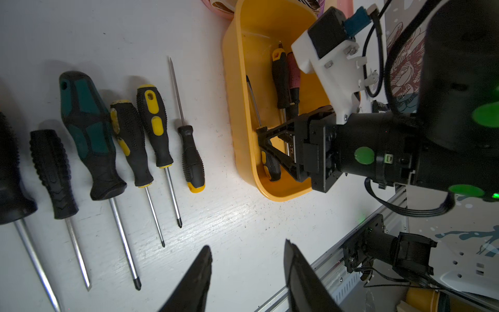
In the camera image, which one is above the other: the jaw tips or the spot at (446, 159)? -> the spot at (446, 159)
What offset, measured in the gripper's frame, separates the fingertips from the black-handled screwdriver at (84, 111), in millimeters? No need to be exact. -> left by 137 millimetres, up by 51 millimetres, forward by 82 millimetres
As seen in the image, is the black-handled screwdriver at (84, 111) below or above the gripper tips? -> above
